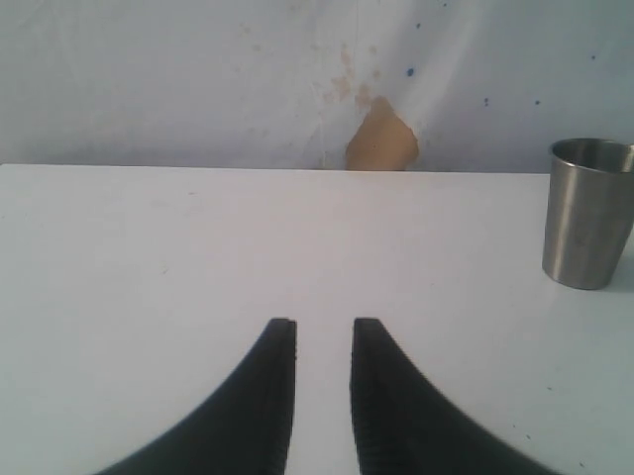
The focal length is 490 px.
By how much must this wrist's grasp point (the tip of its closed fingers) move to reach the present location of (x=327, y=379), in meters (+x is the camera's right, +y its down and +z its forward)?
(0.007, 0.088, 0.237)

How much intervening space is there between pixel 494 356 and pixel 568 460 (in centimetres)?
9.0

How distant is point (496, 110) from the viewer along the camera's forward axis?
27.52 inches

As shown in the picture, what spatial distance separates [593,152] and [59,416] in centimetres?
49.1

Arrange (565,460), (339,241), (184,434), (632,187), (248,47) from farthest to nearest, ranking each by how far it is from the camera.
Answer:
(248,47), (339,241), (632,187), (565,460), (184,434)

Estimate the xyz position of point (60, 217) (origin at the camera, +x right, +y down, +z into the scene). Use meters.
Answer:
(-0.314, 0.002, 0.607)

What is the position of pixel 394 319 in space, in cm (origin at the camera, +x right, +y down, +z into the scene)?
(6.8, 8.8, 41.5)

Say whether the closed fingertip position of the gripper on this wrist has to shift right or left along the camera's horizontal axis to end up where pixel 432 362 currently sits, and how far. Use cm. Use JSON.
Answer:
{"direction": "right", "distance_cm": 8.7}

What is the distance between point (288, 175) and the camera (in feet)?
2.33

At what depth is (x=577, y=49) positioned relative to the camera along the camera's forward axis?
2.123 ft

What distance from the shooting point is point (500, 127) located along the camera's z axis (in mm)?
712

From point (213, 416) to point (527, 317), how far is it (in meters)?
0.40

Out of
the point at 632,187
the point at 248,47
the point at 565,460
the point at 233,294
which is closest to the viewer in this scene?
the point at 565,460

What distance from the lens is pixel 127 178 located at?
2.342 feet

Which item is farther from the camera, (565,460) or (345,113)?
(345,113)

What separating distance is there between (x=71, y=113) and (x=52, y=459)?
0.58 metres

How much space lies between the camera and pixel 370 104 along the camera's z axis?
70.9 cm

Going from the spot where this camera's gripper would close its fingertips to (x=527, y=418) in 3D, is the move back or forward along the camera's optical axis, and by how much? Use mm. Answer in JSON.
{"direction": "forward", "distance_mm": 204}

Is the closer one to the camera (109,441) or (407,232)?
(109,441)

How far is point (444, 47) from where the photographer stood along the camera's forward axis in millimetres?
659

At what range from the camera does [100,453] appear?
30.7 centimetres

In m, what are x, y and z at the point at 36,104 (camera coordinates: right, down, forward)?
(-0.425, -0.169, 0.749)

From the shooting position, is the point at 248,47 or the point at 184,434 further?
the point at 248,47

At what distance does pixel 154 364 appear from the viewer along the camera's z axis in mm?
375

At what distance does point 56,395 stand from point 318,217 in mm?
330

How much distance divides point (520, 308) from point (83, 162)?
0.69 m

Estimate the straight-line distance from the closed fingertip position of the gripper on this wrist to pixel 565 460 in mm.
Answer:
257
